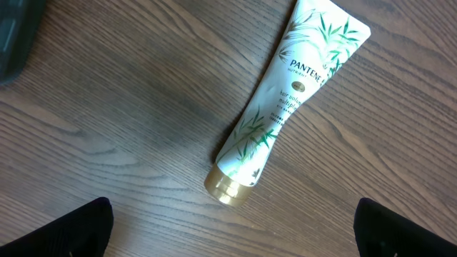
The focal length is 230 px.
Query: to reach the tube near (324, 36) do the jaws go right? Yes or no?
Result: yes
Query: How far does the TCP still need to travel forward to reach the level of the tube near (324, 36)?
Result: approx. 0.148 metres
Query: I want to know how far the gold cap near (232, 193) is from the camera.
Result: approx. 0.223 metres
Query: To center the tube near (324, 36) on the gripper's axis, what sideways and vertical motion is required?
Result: right 0.084 metres, up 0.056 metres
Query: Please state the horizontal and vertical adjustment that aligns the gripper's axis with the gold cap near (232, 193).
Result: right 0.004 metres, down 0.081 metres
